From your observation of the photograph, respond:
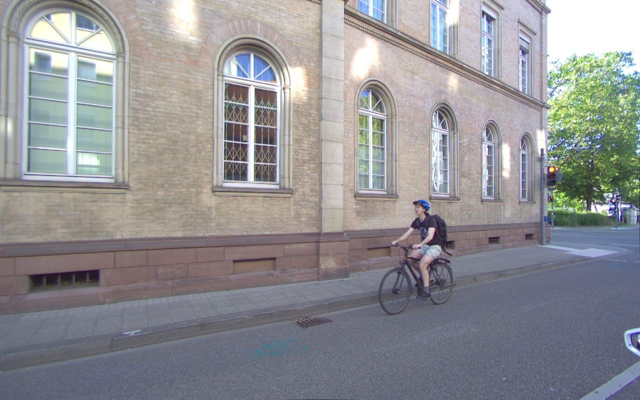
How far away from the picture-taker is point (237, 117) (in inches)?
258

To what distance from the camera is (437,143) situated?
10.5 meters

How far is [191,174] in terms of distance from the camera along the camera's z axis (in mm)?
5781

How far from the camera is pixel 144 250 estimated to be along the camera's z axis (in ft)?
17.6

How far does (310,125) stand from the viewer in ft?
22.6

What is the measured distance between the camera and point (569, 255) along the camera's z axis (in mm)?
10411

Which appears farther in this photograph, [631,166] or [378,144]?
[631,166]

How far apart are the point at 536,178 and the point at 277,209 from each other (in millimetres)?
13154

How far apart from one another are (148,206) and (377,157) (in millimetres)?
5746

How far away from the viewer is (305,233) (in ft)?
22.3

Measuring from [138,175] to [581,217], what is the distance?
37.2 meters

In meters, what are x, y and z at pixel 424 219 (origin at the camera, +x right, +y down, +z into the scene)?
(1.85, 0.30, 5.92)

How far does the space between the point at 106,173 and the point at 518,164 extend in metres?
14.7

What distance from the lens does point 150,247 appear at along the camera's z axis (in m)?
5.38

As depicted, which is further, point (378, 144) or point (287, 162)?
point (378, 144)

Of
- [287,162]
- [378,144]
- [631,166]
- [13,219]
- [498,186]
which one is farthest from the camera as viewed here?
[631,166]

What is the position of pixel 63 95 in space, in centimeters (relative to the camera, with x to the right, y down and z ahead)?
(-403, -159, 510)

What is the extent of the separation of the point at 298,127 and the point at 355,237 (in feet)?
9.27

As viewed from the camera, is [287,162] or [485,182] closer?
[287,162]

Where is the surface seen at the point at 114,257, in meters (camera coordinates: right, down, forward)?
(-3.26, 0.83, 5.14)

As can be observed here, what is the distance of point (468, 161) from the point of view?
11045mm

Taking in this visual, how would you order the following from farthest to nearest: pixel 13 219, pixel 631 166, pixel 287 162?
1. pixel 631 166
2. pixel 287 162
3. pixel 13 219

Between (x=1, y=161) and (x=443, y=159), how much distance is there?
34.3 ft
